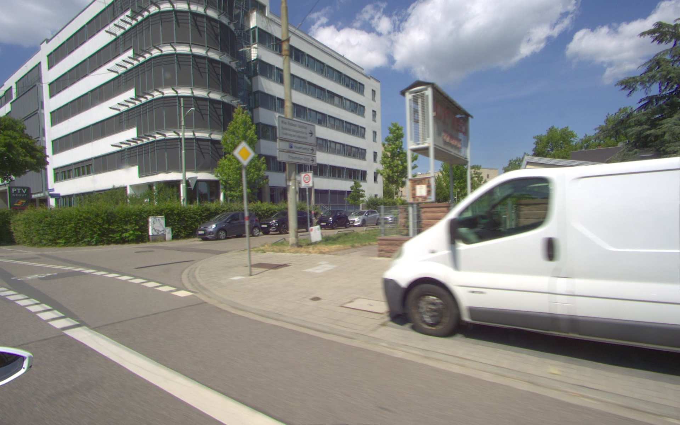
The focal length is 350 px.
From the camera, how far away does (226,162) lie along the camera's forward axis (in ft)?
86.2

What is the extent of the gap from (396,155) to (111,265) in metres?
14.7

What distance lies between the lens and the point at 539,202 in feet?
11.5

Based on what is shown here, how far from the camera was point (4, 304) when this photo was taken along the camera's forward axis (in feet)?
20.0

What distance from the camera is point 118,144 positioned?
1217 inches

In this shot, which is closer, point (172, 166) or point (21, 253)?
point (21, 253)

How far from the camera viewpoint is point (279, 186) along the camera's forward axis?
3729cm

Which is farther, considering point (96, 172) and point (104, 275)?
point (96, 172)

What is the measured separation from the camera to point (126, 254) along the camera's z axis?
13.6 meters

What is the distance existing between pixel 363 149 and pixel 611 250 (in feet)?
162

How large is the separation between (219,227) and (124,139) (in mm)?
18411

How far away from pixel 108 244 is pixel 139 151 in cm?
1360

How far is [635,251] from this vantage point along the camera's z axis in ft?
10.3

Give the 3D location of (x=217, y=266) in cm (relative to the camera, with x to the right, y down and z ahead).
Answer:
(-342, 127, 966)

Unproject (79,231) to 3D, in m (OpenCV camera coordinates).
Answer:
(-13.46, 0.62, 17.96)

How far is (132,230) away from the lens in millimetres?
18531

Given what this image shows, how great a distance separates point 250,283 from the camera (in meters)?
7.42

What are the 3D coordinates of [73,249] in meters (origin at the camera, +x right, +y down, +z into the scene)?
(-12.68, 1.39, 16.50)

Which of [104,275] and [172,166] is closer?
[104,275]

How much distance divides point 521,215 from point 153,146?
1169 inches

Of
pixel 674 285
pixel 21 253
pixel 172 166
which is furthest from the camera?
pixel 172 166

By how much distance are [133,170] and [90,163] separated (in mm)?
8783

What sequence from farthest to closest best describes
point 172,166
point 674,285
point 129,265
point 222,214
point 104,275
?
point 172,166 > point 222,214 > point 129,265 > point 104,275 > point 674,285
